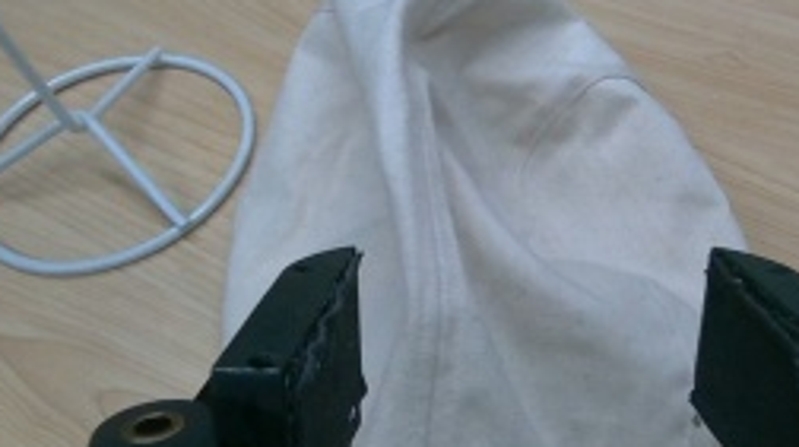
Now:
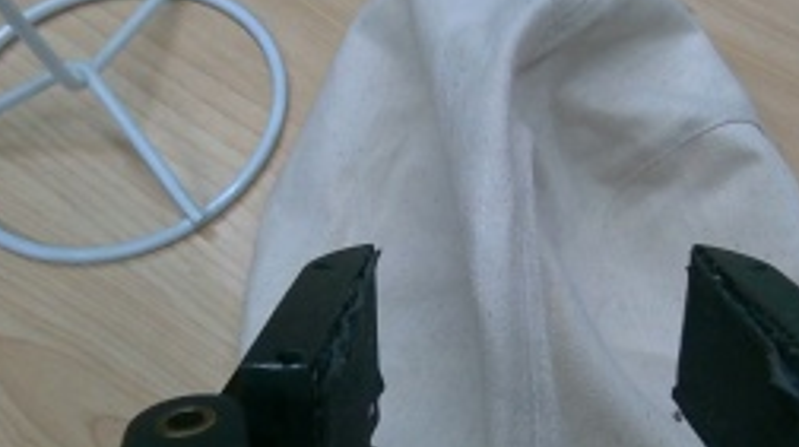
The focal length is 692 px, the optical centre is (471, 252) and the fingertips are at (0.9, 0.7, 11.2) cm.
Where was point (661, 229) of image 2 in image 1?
[570, 176]
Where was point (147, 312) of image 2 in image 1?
[144, 304]
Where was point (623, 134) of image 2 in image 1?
[523, 98]
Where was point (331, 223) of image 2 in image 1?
[291, 202]
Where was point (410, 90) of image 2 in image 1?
[347, 88]
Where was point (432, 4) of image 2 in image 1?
[352, 9]
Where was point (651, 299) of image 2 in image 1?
[571, 233]
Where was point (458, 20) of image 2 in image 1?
[369, 10]
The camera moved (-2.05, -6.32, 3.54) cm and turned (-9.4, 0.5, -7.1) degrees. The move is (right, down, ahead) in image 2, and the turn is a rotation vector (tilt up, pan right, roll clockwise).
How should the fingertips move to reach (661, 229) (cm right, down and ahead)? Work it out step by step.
Same point in image 1: (570, 176)
Lens distortion: small
Without the rotation = (570, 176) rotated by (9.4, -0.5, 7.1) degrees = (583, 71)
Disparity in y = 71 − 229 = -158 px
Pixels from centre = 71 − 252 = -181 px
Depth = (focal length × move down − pixels from centre × move ahead) ÷ disparity = (692 × (-6.32) − (-181) × 3.54) ÷ (-158) = (-4373.44 − (-640.74)) ÷ (-158) = -3732.7 ÷ (-158) = 23.6 cm
Right of the camera = (x − centre x) × depth ÷ focal length = (661 − 471) × 23.6 ÷ 692 = 6.5 cm
Down from the camera = (y − centre y) × depth ÷ focal length = (229 − 252) × 23.6 ÷ 692 = -0.8 cm
From the fingertips = (right, down, depth) − fingertips = (6.5, -0.8, 23.6) − (0.9, 0.7, 11.2) = (5.6, -1.5, 12.4) cm
Between the fingers? no
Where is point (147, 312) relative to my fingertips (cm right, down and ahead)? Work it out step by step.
Same point in image 1: (144, 304)
Lens distortion: small
Without the rotation = (144, 304) rotated by (9.4, -0.5, 7.1) degrees = (138, 149)
Disparity in y = 149 − 312 = -163 px
Pixels from centre = 149 − 252 = -103 px
Depth = (focal length × move down − pixels from centre × move ahead) ÷ disparity = (692 × (-6.32) − (-103) × 3.54) ÷ (-163) = (-4373.44 − (-364.62)) ÷ (-163) = -4008.82 ÷ (-163) = 24.6 cm
Right of the camera = (x − centre x) × depth ÷ focal length = (147 − 471) × 24.6 ÷ 692 = -11.5 cm
Down from the camera = (y − centre y) × depth ÷ focal length = (312 − 252) × 24.6 ÷ 692 = 2.1 cm
From the fingertips = (right, down, depth) − fingertips = (-11.5, 2.1, 24.6) − (0.9, 0.7, 11.2) = (-12.4, 1.4, 13.4) cm
Between the fingers? no
